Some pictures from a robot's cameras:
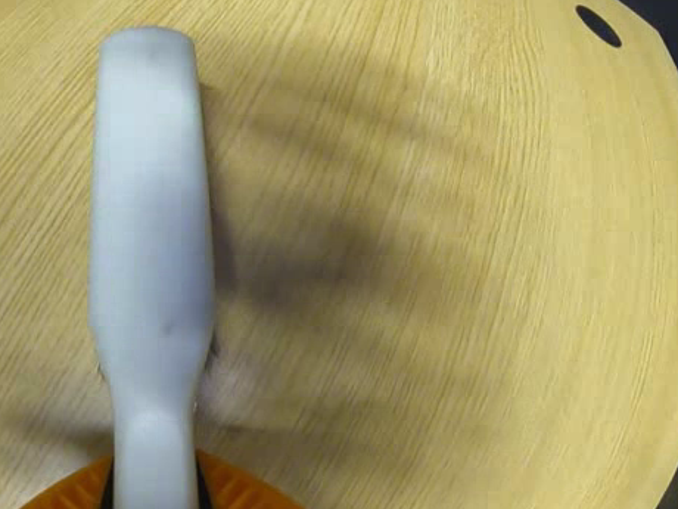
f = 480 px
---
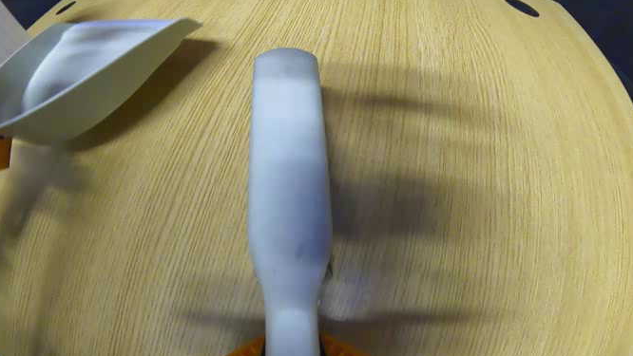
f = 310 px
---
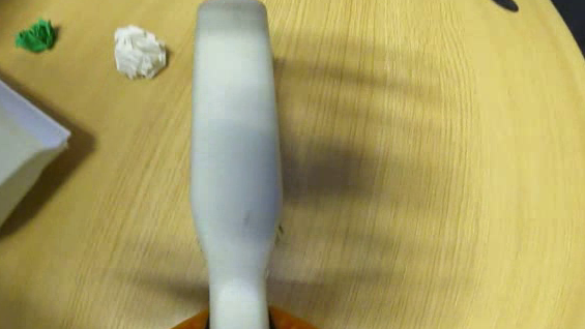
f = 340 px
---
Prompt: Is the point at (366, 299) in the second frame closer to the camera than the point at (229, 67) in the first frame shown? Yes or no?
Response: yes

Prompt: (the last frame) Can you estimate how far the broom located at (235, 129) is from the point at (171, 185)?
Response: approx. 94 mm

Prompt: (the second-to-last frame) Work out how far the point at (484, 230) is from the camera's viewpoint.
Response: approx. 160 mm

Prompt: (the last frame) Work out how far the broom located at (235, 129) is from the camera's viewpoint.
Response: approx. 118 mm

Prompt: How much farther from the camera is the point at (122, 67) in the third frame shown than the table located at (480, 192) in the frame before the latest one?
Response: 30 mm

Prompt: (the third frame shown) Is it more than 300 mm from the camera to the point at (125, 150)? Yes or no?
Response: no

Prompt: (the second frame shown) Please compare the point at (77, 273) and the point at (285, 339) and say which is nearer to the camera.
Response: the point at (285, 339)

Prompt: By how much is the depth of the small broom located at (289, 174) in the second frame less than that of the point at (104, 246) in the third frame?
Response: 47 mm

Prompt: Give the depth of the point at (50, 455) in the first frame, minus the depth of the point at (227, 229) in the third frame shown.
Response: 23 mm

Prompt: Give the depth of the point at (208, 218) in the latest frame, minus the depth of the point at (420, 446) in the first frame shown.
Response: -68 mm

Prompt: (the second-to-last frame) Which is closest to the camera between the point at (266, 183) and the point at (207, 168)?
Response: the point at (266, 183)

